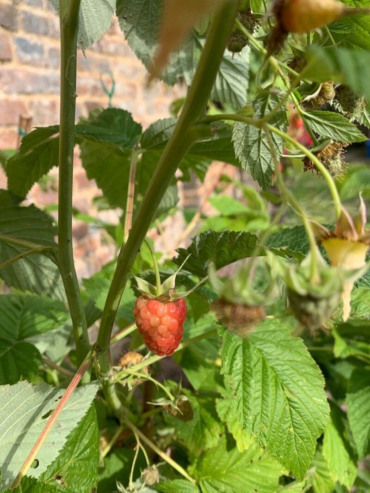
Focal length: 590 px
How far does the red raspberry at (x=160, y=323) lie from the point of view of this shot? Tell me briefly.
Close to 21.3 cm.
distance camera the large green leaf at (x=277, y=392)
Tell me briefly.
24.6 cm, roughly.
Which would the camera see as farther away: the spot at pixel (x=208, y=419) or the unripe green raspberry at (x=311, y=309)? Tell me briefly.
That's the spot at pixel (x=208, y=419).
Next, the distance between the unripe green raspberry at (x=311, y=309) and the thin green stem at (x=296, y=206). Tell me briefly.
2.9 cm
